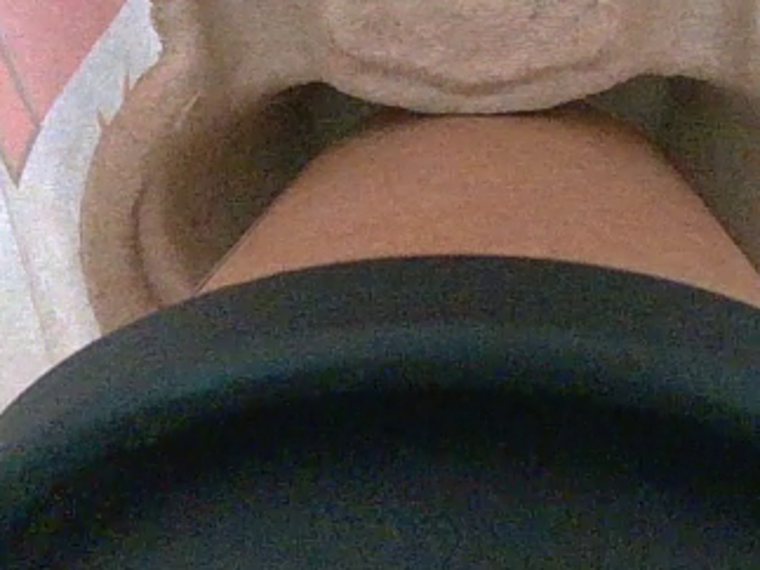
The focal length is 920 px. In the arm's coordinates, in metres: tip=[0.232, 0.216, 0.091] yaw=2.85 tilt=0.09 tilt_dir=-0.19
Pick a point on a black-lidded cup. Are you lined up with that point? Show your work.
Black-lidded cup: pixel (488, 533)
Going straight down, the gripper lands at: (491, 179)
Offset right in the image ≈ 0.004 m
Offset up in the image ≈ 0.027 m, after correcting for the viewing angle (in raw pixels, the point is below the landing spot)
Image right, in the arm's axes = (cos(yaw), sin(yaw)) = (cos(2.85), sin(2.85)) = (-0.958, 0.287)
Image up, in the arm's axes = (-sin(yaw), cos(yaw)) = (-0.287, -0.958)
Move = offset right × image right + offset up × image up = 0.004 × (-0.958, 0.287) + 0.027 × (-0.287, -0.958) = (-0.012, -0.025) m
Target = tip + move = (0.232, 0.216) + (-0.012, -0.025) = (0.220, 0.191) m
Length of the move = √((-0.012)² + (-0.025)²) = 0.028 m
Lined up (within 0.02 m)? 0.028 ≥ 0.02, so no
